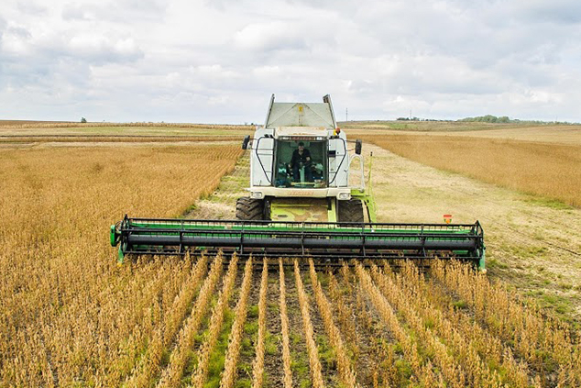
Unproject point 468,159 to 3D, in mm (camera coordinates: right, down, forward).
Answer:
(12100, -2322, 33283)

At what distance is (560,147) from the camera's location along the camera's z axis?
46409 millimetres

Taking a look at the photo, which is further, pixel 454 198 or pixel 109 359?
pixel 454 198

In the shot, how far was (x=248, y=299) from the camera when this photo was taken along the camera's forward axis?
23.2 feet

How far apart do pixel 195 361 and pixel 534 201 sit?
1661cm

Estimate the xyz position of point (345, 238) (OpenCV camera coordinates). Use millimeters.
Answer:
(984, 801, 8627)

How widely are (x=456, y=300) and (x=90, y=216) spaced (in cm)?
932

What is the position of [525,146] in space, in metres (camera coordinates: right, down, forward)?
(22.66, -4.54, 47.23)

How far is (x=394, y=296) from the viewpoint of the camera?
270 inches

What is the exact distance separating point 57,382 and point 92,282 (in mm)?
2981

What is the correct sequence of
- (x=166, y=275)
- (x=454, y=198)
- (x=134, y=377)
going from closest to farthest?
(x=134, y=377) → (x=166, y=275) → (x=454, y=198)

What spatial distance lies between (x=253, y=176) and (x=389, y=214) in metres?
6.35

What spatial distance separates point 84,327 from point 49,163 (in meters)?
25.5

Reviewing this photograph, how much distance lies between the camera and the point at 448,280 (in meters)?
7.82

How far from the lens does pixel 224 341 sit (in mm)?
5567

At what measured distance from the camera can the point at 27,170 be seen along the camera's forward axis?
2539 centimetres

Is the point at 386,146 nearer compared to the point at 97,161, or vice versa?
the point at 97,161

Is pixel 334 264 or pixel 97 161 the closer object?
pixel 334 264

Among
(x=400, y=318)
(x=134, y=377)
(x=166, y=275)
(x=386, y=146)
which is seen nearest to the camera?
(x=134, y=377)

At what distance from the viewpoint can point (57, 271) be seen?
808 centimetres

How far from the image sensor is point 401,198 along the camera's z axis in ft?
59.6

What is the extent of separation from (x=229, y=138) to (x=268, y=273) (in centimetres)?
5651

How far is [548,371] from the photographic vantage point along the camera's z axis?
5015mm
